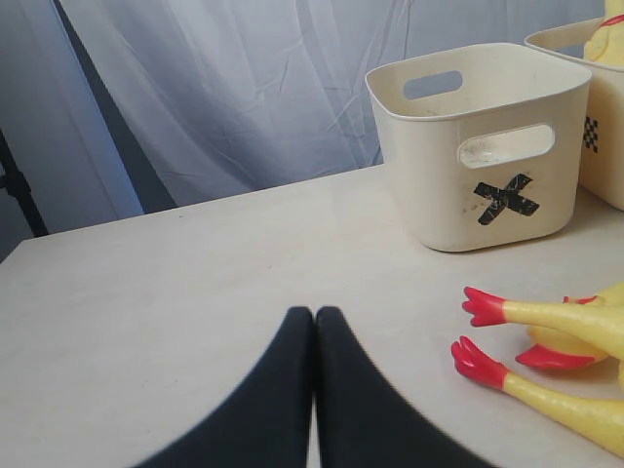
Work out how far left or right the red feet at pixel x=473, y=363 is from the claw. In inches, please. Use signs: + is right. 4.2
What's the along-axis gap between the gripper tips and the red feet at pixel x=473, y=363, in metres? 0.166
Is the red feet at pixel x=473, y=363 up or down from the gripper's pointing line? down
